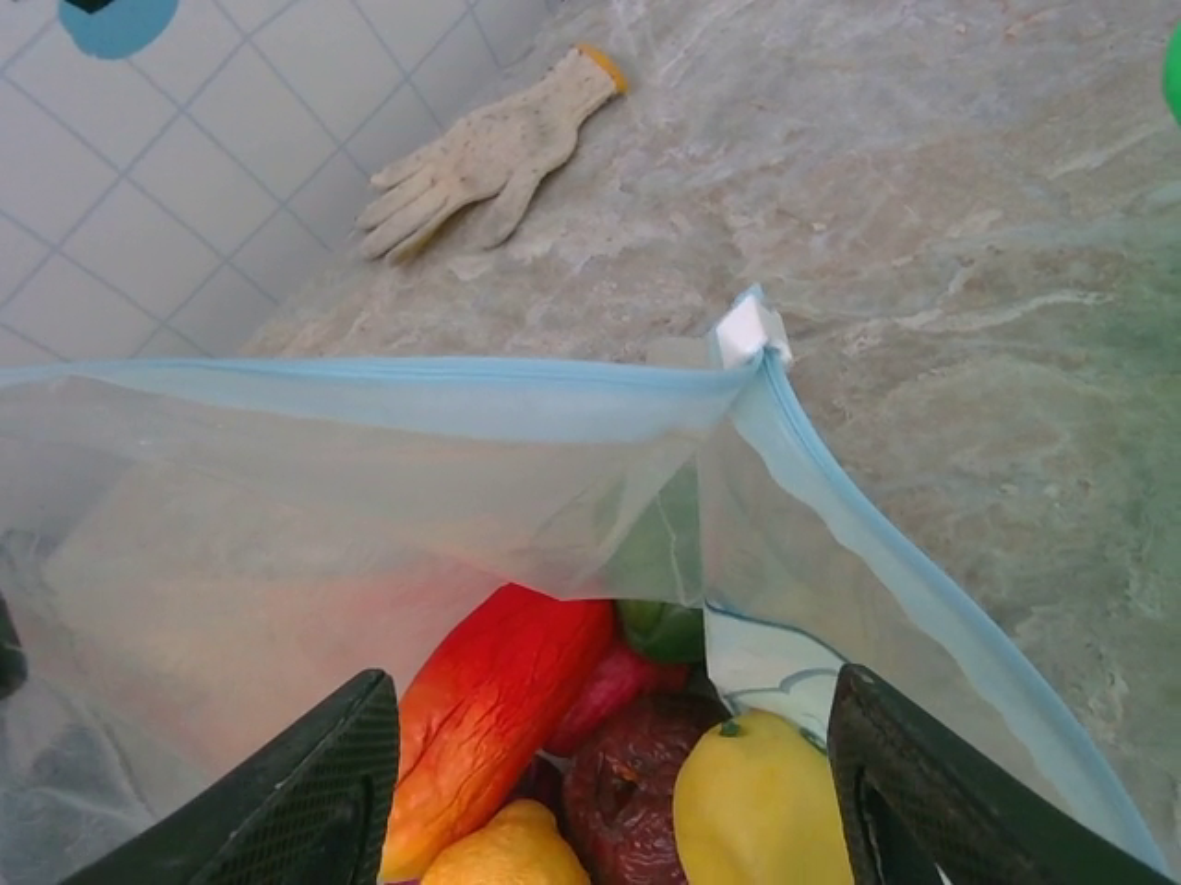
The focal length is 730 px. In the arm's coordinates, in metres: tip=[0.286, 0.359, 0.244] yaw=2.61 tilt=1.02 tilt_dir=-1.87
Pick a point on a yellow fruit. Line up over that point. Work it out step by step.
Yellow fruit: pixel (757, 819)
Where the gripper would land: (773, 781)
Error right in the picture ~ -0.005 m
Error up in the picture ~ -0.010 m
Picture right, in the arm's axes = (cos(yaw), sin(yaw)) = (cos(2.61), sin(2.61)) = (-0.862, 0.507)
Picture up, in the arm's axes = (-sin(yaw), cos(yaw)) = (-0.507, -0.862)
Move = error right * picture right + error up * picture up = -0.005 * (-0.862, 0.507) + (-0.010) * (-0.507, -0.862) = (0.009, 0.006) m
Target = tip + move = (0.286, 0.359) + (0.009, 0.006) = (0.295, 0.365) m
Length of the move = sqrt(0.009**2 + 0.006**2) = 0.011 m
Lined up before the move (within 0.02 m)? 0.011 < 0.02, so yes
